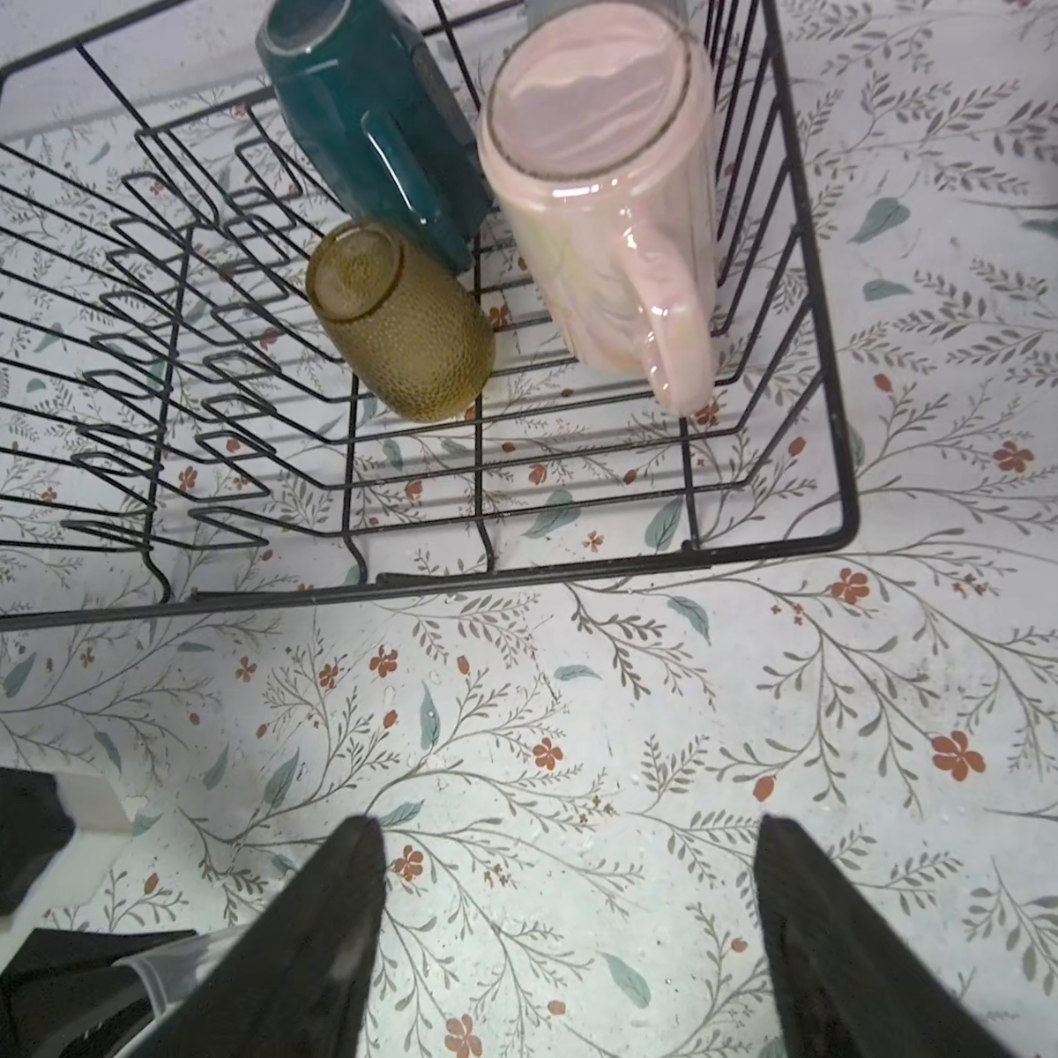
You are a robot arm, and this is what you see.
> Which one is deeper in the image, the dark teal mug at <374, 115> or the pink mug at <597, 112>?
The dark teal mug.
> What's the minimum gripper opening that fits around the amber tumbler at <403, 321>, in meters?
0.062m.
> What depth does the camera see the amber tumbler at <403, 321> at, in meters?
0.269m.
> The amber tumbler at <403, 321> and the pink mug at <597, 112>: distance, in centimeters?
11.8cm.
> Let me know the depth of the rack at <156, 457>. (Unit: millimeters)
398mm.
